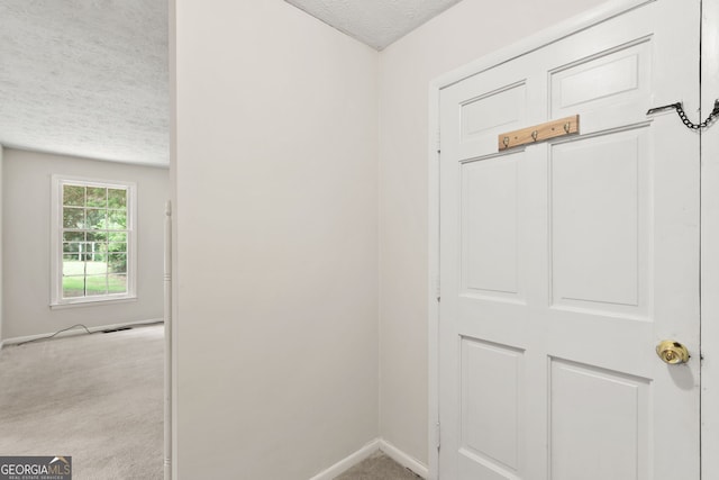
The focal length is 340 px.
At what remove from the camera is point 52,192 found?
4742 millimetres

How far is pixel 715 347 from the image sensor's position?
1.04m

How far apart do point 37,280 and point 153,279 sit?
1.41 m

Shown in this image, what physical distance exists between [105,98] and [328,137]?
247cm

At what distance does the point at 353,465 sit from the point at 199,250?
1.54m

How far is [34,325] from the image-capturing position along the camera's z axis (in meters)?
4.67

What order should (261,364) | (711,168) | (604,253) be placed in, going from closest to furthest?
(711,168), (604,253), (261,364)

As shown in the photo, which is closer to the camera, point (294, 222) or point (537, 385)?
point (537, 385)

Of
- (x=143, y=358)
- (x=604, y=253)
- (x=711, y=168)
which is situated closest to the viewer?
(x=711, y=168)

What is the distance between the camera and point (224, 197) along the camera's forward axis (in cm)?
151

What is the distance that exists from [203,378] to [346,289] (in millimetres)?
866

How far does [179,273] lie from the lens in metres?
1.38

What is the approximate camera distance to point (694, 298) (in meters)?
1.07

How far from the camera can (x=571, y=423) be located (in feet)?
4.38

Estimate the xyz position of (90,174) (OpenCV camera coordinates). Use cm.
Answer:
(-404, -98, 505)

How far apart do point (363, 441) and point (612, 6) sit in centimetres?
242

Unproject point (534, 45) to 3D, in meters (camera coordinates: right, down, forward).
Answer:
(0.75, -0.83, 1.43)

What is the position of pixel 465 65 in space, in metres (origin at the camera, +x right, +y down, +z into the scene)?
(0.53, -0.87, 1.67)

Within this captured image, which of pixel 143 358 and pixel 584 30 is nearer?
pixel 584 30

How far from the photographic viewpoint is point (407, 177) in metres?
1.99

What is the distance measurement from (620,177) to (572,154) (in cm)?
19

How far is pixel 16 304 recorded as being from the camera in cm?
457

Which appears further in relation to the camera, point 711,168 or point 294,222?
point 294,222
